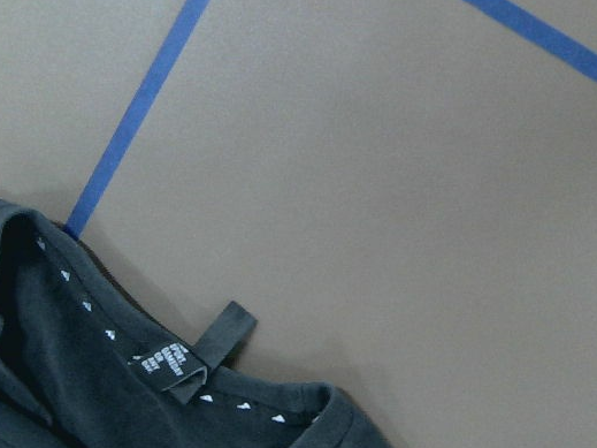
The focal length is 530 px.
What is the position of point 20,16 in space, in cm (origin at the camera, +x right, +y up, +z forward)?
(-14.2, 10.6, 27.4)

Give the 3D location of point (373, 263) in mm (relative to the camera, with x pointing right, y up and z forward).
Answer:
(36, -19, 254)

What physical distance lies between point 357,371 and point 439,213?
8.6 centimetres

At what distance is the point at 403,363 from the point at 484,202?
85mm

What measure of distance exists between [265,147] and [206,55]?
0.174 ft

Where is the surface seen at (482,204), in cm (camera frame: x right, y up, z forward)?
(8.4, 0.9, 24.4)

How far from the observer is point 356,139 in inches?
9.87

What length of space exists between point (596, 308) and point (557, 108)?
91 mm

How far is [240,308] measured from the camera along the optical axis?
0.263 metres

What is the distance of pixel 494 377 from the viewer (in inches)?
9.81

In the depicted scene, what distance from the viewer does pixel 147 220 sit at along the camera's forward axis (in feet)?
0.887

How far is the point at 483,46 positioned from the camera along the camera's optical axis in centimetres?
23.8

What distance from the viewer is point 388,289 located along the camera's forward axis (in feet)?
0.832

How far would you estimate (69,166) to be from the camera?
275mm

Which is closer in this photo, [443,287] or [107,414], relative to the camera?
[443,287]

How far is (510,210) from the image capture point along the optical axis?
0.242 m

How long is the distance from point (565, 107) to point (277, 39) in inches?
5.25

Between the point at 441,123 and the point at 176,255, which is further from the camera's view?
the point at 176,255

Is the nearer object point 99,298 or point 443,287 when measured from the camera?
point 443,287

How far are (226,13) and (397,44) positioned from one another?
0.083 m

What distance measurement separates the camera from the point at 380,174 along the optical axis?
0.250 m
